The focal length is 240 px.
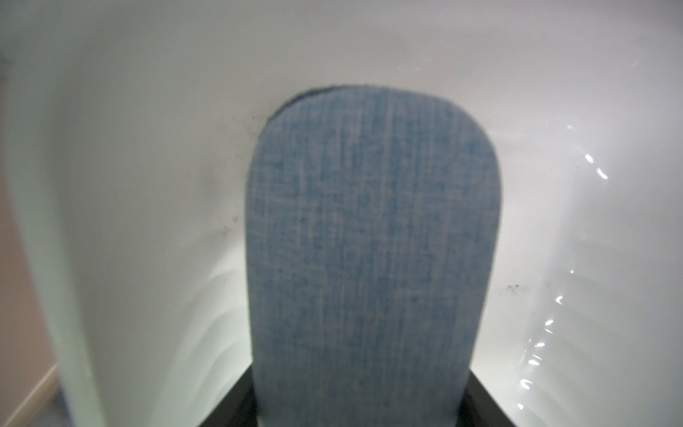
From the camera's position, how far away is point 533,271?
14.8 centimetres

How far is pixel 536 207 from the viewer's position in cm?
13.2

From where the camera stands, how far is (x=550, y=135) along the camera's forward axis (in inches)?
4.59

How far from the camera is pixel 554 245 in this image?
14.3 centimetres

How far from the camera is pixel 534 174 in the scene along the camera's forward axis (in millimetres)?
124

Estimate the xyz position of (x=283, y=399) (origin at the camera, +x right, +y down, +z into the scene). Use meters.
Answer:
(-0.015, 0.039, 0.054)

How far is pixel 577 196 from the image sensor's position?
0.13 metres

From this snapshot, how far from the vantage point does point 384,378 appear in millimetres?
52

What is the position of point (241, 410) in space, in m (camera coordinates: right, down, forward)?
(-0.024, 0.041, 0.054)

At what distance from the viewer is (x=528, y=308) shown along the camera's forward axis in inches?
6.21

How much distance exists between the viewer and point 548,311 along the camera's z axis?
16.2 centimetres
